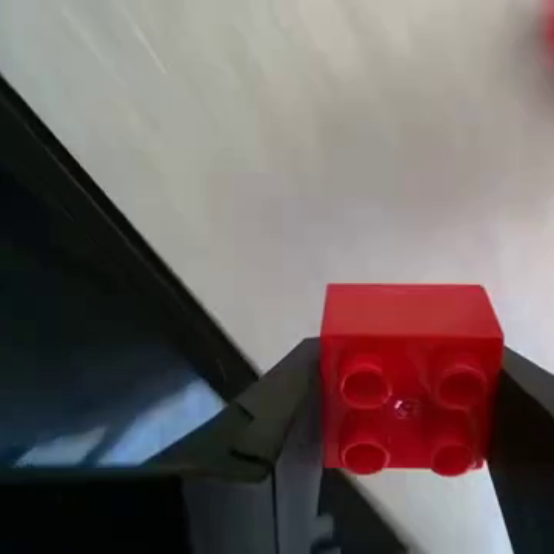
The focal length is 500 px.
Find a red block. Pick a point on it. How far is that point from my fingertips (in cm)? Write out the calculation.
Where the fingertips would meet: at (401, 360), depth ≈ 10.9 cm
Red block: at (410, 337), depth ≈ 8.4 cm
Forward = object depth - fingertip depth = 8.4 - 10.9 = -2.5 cm
Right of the fingertips ≈ -0.1 cm
Down from the fingertips ≈ -0.8 cm
Distance = sqrt(forward^2 + right^2 + down^2) = sqrt((-2.5)^2 + (-0.1)^2 + (-0.8)^2) = 2.6 cm
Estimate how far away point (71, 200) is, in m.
0.183
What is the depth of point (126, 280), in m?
0.194
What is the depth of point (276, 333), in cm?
19.2
